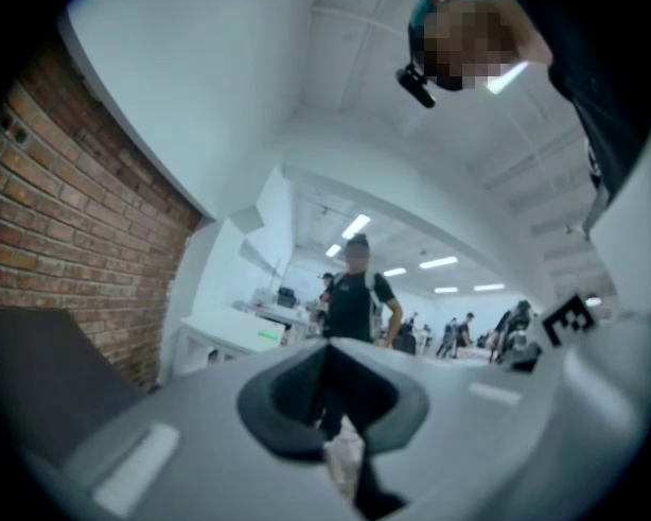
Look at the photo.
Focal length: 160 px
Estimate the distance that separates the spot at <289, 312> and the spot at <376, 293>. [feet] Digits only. 6.2
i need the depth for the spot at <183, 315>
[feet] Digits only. 2.6
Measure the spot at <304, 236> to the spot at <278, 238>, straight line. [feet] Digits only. 7.3
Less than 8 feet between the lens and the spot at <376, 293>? yes
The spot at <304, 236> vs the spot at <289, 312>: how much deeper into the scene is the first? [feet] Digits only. 8.5
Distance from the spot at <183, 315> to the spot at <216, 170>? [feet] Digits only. 3.0
